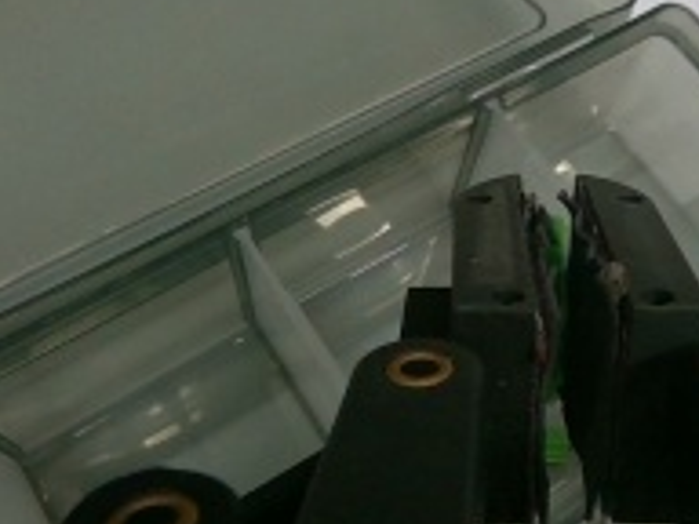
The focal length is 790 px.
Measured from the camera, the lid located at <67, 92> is one hundred seventy-one millimetres away.
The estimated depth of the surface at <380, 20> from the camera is one hundred eighty millimetres.
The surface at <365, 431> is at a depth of sixty-five millimetres.
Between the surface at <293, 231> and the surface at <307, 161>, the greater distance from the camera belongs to the surface at <293, 231>.
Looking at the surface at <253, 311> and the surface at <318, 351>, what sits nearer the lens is the surface at <318, 351>.
